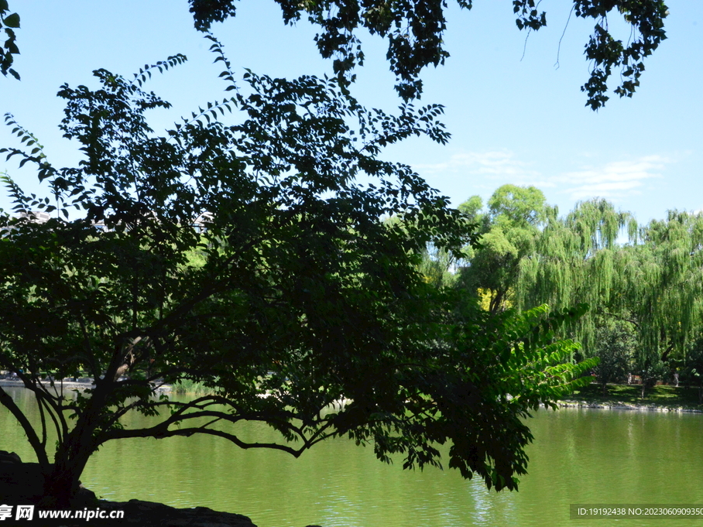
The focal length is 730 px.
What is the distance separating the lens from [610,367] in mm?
35938

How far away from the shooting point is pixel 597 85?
7.82 m

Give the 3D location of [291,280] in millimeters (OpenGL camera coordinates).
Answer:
(-520, -148, -6375)

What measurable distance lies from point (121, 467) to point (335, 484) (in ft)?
15.2

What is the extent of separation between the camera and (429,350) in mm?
6659

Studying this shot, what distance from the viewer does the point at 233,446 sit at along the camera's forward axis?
62.2 feet

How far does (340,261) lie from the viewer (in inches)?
253

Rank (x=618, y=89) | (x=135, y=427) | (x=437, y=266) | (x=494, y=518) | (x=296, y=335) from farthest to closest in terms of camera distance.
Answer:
1. (x=437, y=266)
2. (x=135, y=427)
3. (x=494, y=518)
4. (x=618, y=89)
5. (x=296, y=335)

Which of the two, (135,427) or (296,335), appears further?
(135,427)

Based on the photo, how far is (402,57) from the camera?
8144mm

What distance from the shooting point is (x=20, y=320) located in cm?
678

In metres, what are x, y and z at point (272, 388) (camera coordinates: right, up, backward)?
(-0.84, -1.32, -7.79)

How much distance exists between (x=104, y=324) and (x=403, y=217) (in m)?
3.26

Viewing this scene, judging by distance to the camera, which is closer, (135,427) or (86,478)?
(86,478)

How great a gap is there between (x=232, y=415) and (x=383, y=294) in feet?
6.78

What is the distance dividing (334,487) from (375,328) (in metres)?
8.79

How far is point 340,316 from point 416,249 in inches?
58.5

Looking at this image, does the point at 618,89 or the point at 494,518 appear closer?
the point at 618,89

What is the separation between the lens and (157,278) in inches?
245

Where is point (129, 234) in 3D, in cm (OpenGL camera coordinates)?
(-191, 25, -633)

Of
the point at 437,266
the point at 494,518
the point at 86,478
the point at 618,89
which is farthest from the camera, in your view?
the point at 437,266

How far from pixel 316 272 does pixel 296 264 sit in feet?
1.12

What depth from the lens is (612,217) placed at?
3101 centimetres
